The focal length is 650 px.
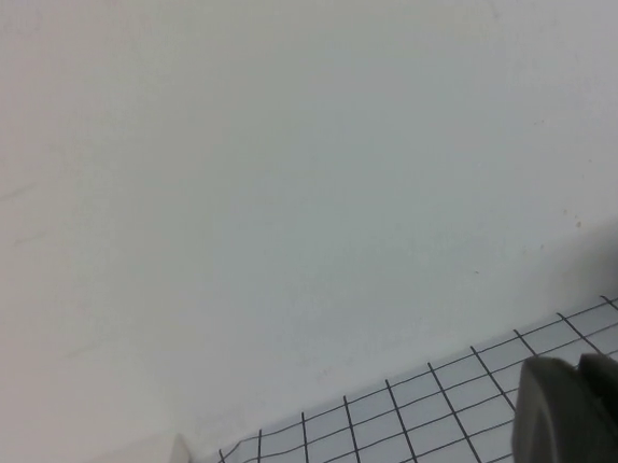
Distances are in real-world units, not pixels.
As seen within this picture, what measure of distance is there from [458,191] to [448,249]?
6.3 cm

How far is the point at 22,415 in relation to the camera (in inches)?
27.42

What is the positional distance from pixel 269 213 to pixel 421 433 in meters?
0.256

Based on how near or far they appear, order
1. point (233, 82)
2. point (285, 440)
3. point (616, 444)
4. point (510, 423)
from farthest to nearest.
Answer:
point (285, 440)
point (233, 82)
point (510, 423)
point (616, 444)

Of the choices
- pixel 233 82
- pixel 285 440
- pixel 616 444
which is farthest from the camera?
pixel 285 440

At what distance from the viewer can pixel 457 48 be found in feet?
2.070

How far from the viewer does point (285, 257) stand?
2.213 feet

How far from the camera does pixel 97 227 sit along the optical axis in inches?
25.64

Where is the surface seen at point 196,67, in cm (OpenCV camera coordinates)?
(-10.5, -15.4, 61.7)

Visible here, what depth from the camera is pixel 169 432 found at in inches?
28.31

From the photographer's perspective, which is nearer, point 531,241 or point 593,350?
point 593,350

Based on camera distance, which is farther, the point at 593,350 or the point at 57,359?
the point at 57,359

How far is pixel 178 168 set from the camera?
64.1cm

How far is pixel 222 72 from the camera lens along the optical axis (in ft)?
2.034

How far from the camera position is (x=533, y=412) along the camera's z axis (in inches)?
4.05

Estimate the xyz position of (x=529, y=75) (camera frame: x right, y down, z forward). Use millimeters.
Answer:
(215, -152, 643)

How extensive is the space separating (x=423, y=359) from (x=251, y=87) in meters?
0.344

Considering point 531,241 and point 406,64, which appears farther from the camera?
point 531,241

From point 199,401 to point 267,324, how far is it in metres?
0.114

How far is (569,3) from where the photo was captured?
62.8 centimetres

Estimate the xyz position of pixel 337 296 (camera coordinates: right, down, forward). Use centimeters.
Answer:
(3.0, 6.9, 69.1)

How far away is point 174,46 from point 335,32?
14.9 cm

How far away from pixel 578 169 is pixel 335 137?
10.01 inches
